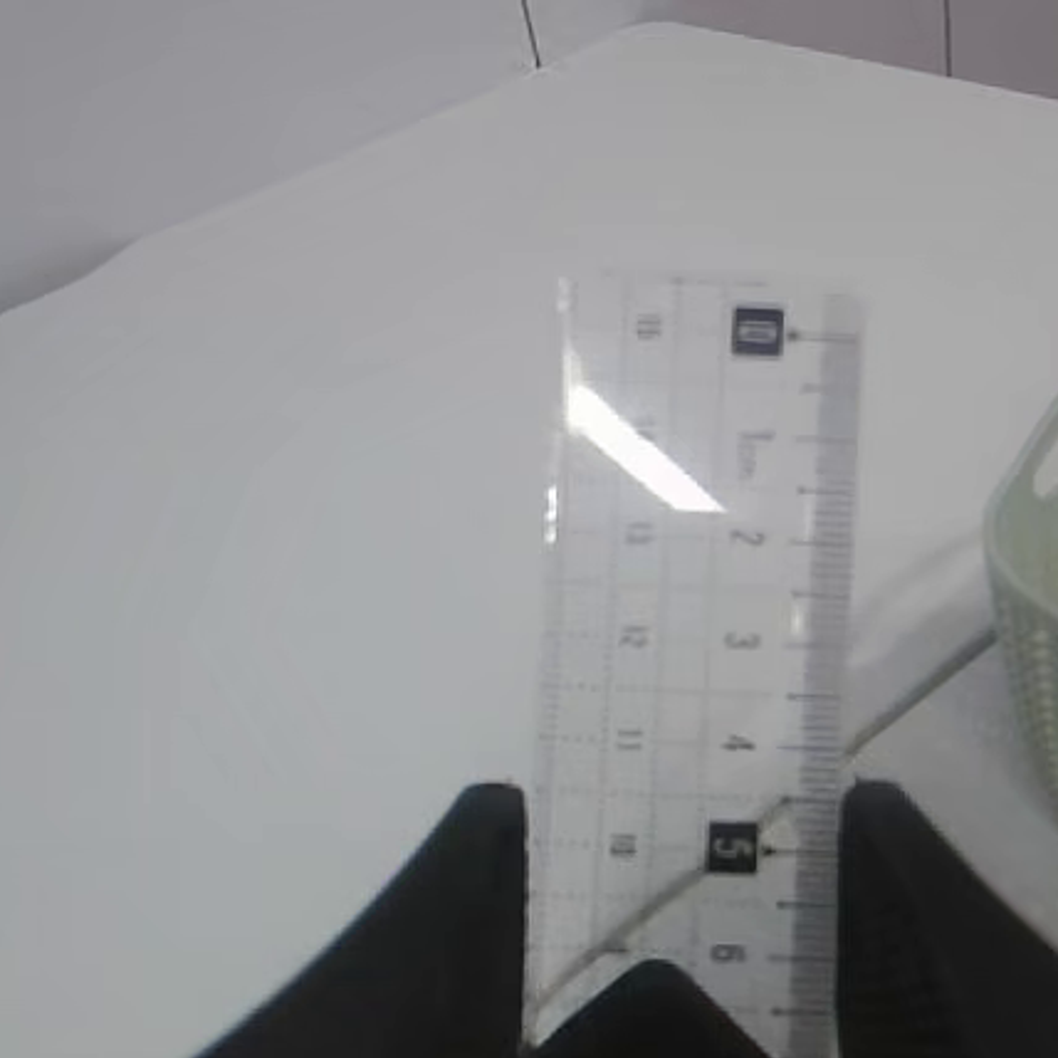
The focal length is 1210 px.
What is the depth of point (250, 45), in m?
0.732
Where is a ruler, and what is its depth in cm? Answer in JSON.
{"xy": [698, 530], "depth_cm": 11.6}
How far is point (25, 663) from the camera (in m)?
0.444
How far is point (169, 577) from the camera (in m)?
0.467
